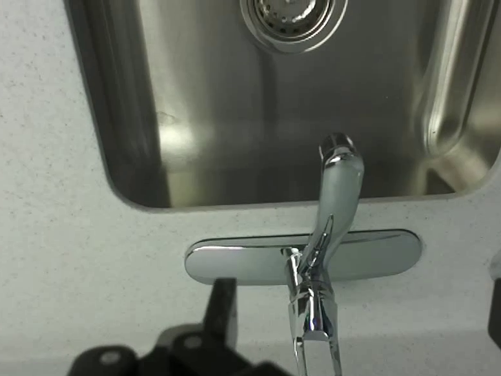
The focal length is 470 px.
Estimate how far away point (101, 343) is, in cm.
57.7
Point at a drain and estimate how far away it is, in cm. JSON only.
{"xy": [292, 24], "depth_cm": 52.9}
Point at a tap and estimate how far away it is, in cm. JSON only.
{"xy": [312, 307], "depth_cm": 43.4}
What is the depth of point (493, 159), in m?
0.476
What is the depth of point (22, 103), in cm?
38.9
